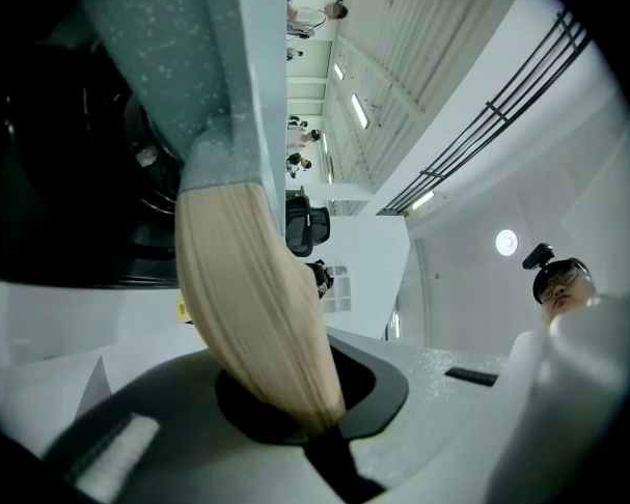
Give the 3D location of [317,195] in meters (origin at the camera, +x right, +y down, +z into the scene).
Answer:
(0.039, -0.962, 2.573)

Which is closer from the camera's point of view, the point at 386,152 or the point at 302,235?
the point at 302,235

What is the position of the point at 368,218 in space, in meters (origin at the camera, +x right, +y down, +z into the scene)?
(1.261, -0.786, 3.528)

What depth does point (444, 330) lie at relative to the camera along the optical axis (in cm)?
388.2

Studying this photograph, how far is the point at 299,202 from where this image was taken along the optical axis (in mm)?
1166

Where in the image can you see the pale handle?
(252,299)

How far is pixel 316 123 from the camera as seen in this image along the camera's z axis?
5274mm

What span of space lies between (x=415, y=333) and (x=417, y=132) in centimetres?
643.9

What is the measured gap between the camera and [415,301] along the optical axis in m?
5.266

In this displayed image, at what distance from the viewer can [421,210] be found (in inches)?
176.59

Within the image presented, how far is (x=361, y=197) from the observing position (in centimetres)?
272.7

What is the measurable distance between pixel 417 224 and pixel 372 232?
2.431m

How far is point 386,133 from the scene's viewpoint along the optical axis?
2273 millimetres

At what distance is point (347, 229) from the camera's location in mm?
3380

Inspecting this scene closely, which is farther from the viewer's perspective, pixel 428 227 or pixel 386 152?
pixel 428 227

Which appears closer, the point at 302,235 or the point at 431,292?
the point at 302,235

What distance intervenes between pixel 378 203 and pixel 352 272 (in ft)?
4.881

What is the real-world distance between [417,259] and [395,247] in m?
2.588
